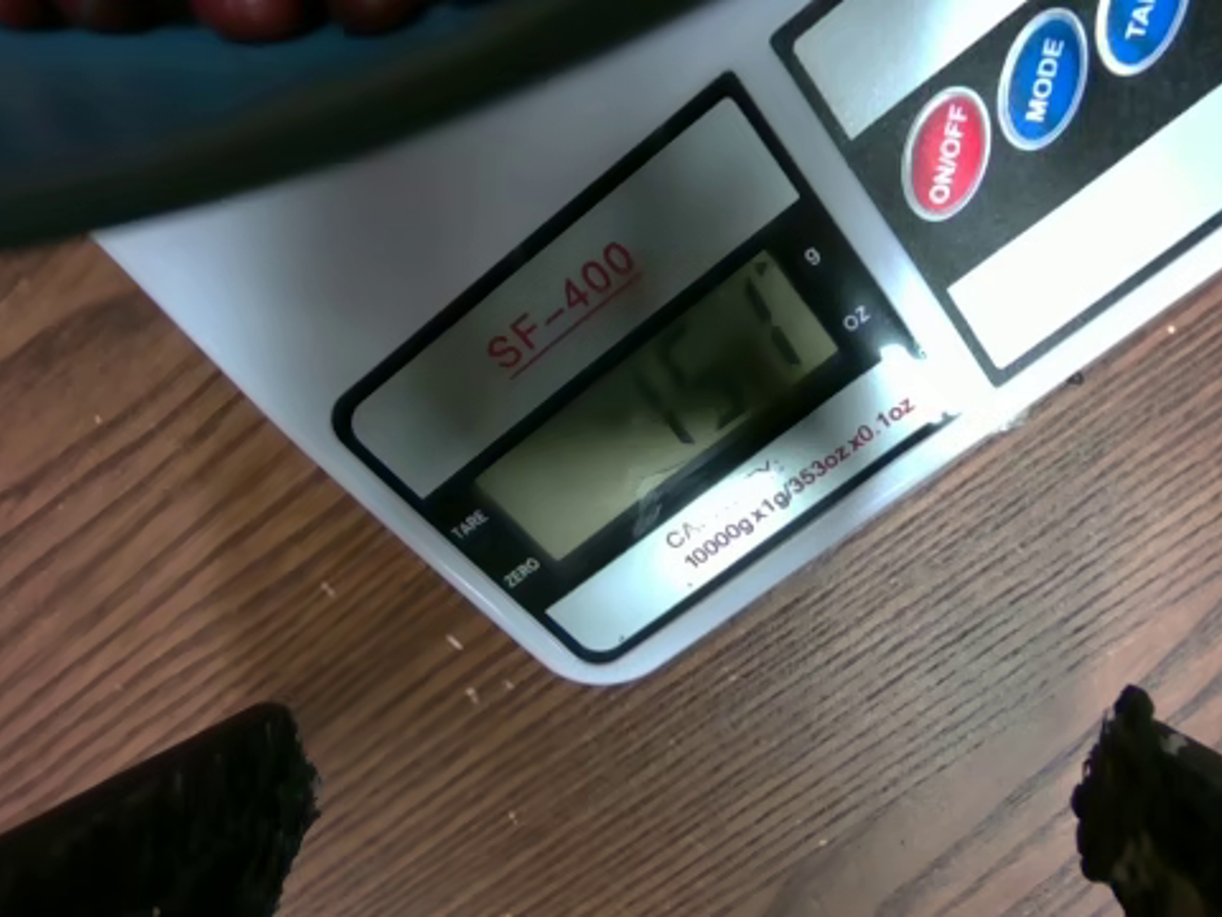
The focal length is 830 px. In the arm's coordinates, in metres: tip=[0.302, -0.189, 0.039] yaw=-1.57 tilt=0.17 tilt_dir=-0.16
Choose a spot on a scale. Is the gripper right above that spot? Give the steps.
Scale: pixel (627, 327)
Spot straight below the gripper: (702, 618)
Offset right in the picture: about -0.010 m
Offset up in the picture: about 0.045 m
Picture right, in the arm's axes = (cos(yaw), sin(yaw)) = (cos(-1.57), sin(-1.57)) = (0.001, -1.000)
Picture up, in the arm's axes = (-sin(yaw), cos(yaw)) = (1.000, 0.001)
Move = offset right * picture right + offset up * picture up = -0.010 * (0.001, -1.000) + 0.045 * (1.000, 0.001) = (0.045, 0.010) m
Goal = tip + move = (0.302, -0.189) + (0.045, 0.010) = (0.347, -0.179) m
Distance to move = sqrt(0.045^2 + 0.010^2) = 0.046 m
Lined up (within 0.02 m)? 0.046 >= 0.02, so no
